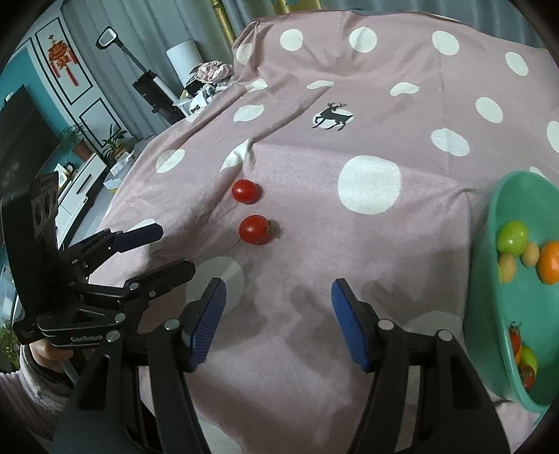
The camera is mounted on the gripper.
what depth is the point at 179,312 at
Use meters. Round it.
About 0.19 m.
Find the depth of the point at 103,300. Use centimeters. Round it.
Around 9 cm.
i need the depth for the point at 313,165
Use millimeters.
Roughly 237 mm.
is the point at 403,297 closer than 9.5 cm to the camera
No
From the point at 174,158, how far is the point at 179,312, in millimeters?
They're about 318 mm apart.
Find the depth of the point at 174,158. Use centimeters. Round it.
It's 38 cm away.
